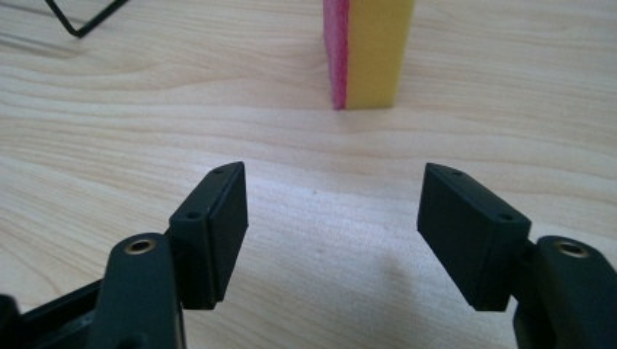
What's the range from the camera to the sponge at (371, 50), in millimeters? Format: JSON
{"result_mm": 135}
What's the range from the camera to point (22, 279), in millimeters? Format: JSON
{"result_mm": 126}
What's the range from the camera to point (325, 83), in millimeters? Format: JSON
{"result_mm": 177}
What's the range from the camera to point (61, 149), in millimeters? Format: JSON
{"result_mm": 161}
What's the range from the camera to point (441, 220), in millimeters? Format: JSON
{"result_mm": 85}
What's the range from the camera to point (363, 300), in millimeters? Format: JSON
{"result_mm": 116}
